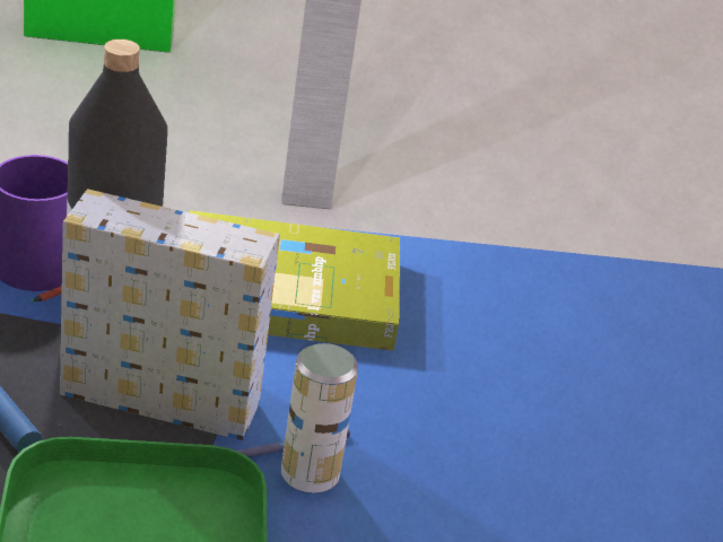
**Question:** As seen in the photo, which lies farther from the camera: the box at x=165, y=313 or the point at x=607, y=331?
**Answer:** The point at x=607, y=331

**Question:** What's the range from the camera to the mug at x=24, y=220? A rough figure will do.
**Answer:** Roughly 5 feet

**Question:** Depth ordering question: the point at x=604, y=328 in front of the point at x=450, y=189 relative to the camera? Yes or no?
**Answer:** Yes

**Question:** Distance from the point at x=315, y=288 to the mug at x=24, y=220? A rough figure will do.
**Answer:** Roughly 1 foot

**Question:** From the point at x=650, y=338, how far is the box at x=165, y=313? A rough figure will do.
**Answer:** Roughly 2 feet

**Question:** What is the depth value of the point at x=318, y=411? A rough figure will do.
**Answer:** Roughly 4 feet

